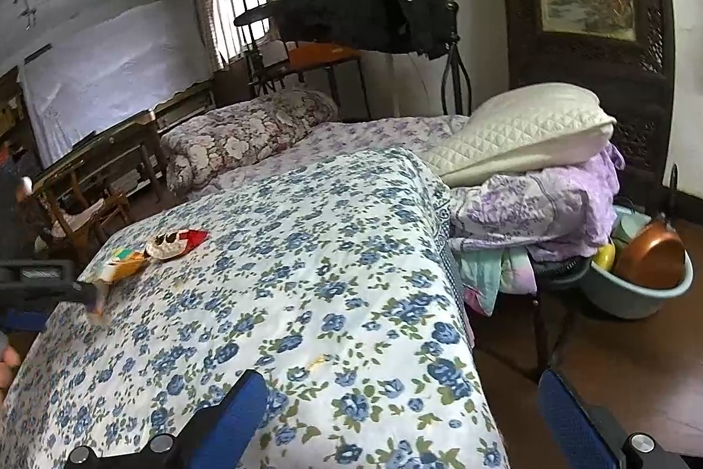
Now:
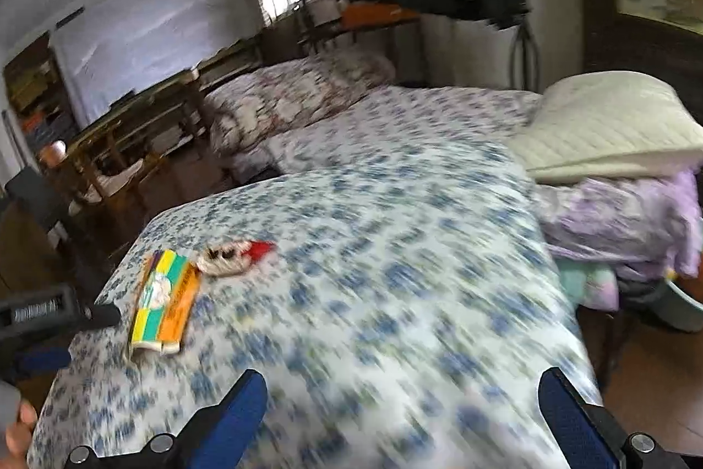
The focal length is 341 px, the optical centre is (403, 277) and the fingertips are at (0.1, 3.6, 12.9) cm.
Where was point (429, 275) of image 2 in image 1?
[320, 237]
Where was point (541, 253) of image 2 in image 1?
[416, 212]
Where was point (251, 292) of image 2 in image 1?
[186, 268]
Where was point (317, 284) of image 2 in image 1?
[236, 254]
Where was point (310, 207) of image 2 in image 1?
[239, 208]
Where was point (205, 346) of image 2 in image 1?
[147, 307]
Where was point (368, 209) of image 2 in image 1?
[283, 203]
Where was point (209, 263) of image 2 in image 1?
[155, 248]
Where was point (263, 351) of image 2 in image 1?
[190, 303]
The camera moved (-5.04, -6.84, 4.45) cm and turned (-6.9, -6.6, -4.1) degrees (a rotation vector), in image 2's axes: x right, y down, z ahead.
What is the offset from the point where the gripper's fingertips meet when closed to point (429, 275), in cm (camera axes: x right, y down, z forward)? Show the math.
Same point in image 1: (320, 237)
Lens distortion: small
Without the rotation = (320, 237) rotated by (6.9, 6.6, 4.1) degrees = (364, 191)
Parallax in y = 191 - 275 = -84 px
Pixels from centre = 191 - 277 = -86 px
Depth = (focal length × move down - pixels from centre × move ahead) / parallax = (341 × (-6.84) - (-86) × 4.45) / (-84) = (-2332.44 - (-382.7)) / (-84) = -1949.74 / (-84) = 23.2 cm
Right of the camera = (x - centre x) × depth / focal length = (429 - 403) × 23.2 / 341 = 1.8 cm
Down from the camera = (y - centre y) × depth / focal length = (275 - 277) × 23.2 / 341 = -0.1 cm
From the fingertips = (right, down, depth) - fingertips = (1.8, -0.1, 23.2) - (0.1, 3.6, 12.9) = (1.7, -3.7, 10.3) cm
Would closing now pinch that exact spot? no
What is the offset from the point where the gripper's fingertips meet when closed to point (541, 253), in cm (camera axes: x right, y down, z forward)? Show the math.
Same point in image 1: (416, 212)
Lens distortion: small
Without the rotation = (416, 212) rotated by (6.9, 6.6, 4.1) degrees = (463, 170)
Parallax in y = 170 - 253 = -83 px
Pixels from centre = 170 - 277 = -107 px
Depth = (focal length × move down - pixels from centre × move ahead) / parallax = (341 × (-6.84) - (-107) × 4.45) / (-83) = (-2332.44 - (-476.15)) / (-83) = -1856.29 / (-83) = 22.4 cm
Right of the camera ≈ 9.6 cm
Down from the camera ≈ -1.7 cm
From the fingertips = (right, down, depth) - fingertips = (9.6, -1.7, 22.4) - (0.1, 3.6, 12.9) = (9.5, -5.3, 9.5) cm
Would closing now pinch that exact spot? no
